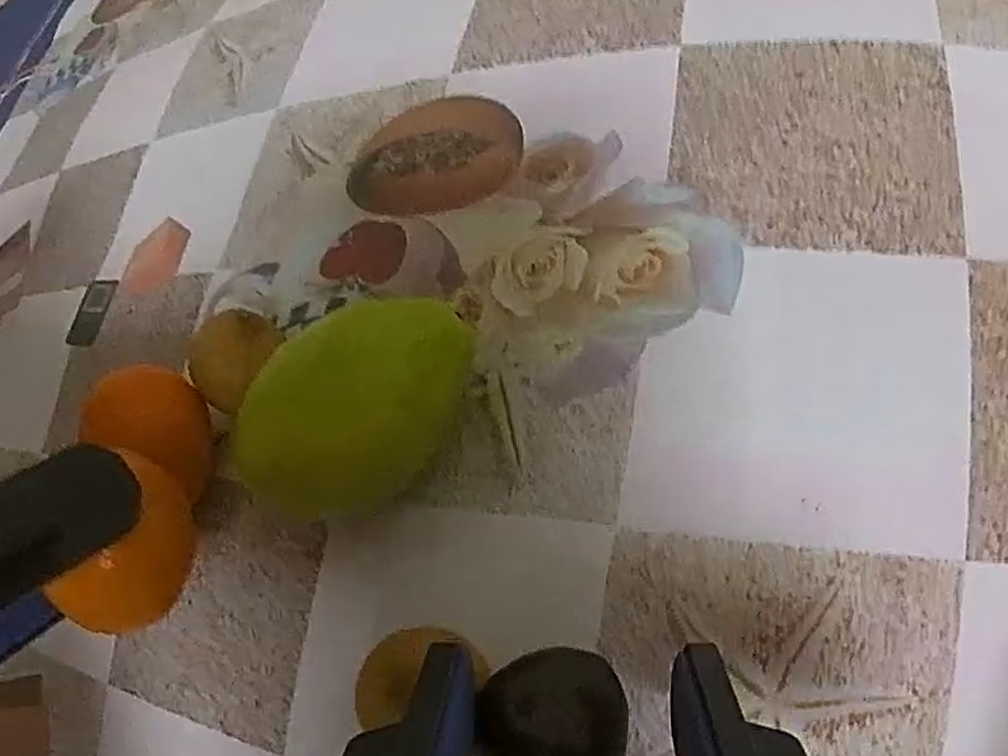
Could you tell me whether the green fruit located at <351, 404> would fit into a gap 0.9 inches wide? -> no
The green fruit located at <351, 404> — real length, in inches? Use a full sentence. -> The longest measurement of the green fruit located at <351, 404> is around 2 inches.
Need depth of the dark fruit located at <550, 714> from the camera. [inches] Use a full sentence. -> The camera is separated from the dark fruit located at <550, 714> by 5 inches.
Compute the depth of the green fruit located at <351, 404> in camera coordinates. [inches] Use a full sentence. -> The camera sees the green fruit located at <351, 404> at a depth of 6 inches.
